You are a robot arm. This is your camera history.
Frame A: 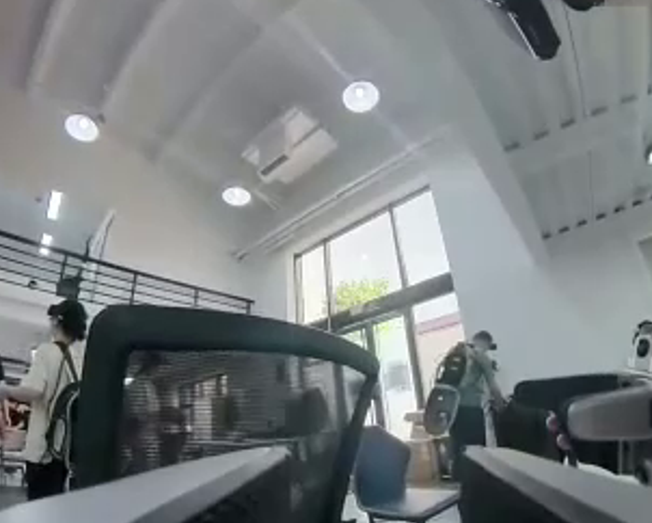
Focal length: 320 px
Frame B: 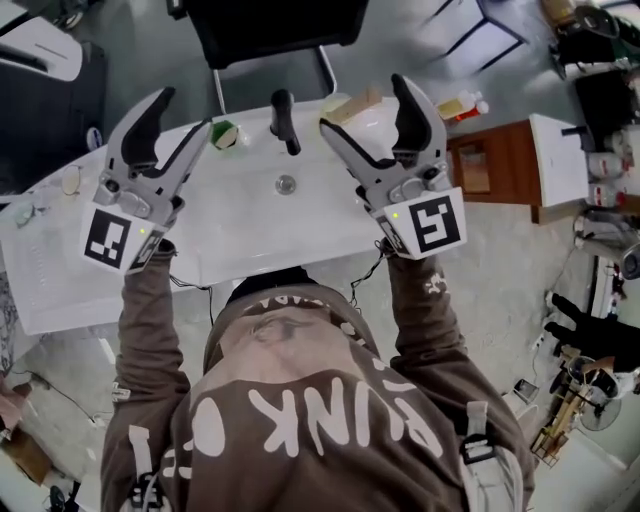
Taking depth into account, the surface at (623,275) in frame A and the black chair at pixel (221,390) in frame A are 4.4m apart.
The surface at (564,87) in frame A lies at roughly 1.7m from the camera.
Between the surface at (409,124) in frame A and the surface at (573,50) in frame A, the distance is 3.7m.
